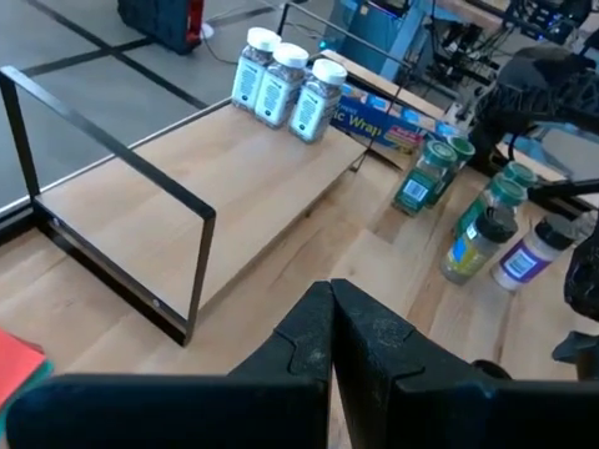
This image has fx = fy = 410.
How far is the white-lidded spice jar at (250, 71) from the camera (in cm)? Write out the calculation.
True span: about 10.8 cm
Edges: (237, 105), (267, 29)
Span in the image = sqrt((267 - 237)^2 + (105 - 29)^2) = 82 px
Distance = focal length * true span / span in the image = 410 * 10.8 / 82 = 54.0 cm
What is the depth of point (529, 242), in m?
0.516
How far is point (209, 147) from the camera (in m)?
0.511
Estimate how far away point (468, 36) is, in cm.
302.8
